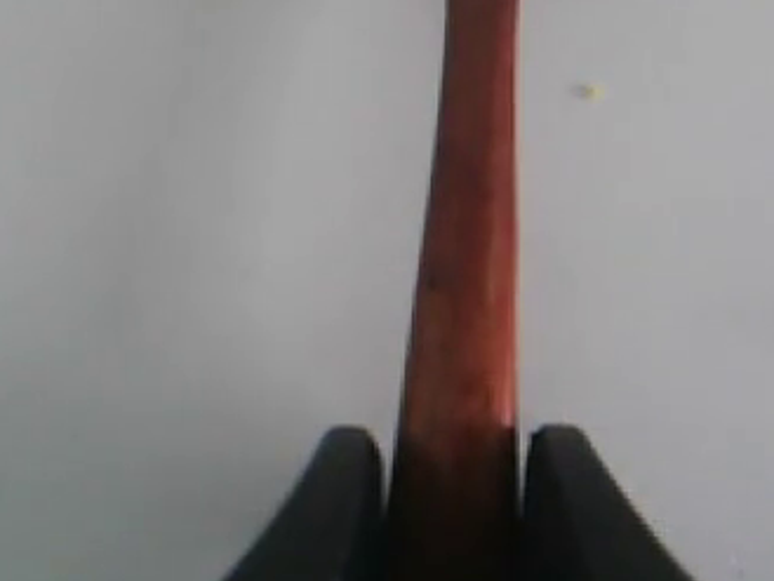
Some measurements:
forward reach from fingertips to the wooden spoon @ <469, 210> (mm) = 6
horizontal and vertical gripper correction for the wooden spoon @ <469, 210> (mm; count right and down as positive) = +2, -31
